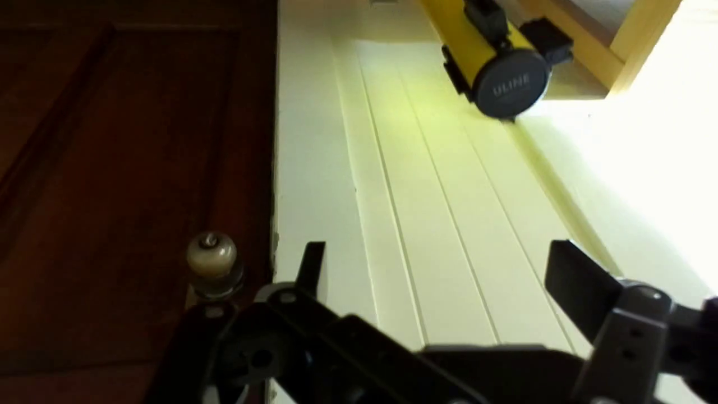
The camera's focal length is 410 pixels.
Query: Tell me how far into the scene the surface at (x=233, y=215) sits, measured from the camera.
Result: 56.5 cm
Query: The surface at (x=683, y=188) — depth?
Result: 65.9 cm
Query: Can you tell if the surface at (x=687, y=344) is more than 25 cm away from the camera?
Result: no
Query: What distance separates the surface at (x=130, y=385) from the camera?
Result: 40.8 cm
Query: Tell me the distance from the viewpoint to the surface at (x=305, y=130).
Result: 66.2 cm
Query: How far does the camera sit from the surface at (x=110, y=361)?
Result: 42.5 cm
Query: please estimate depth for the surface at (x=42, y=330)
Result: 44.5 cm
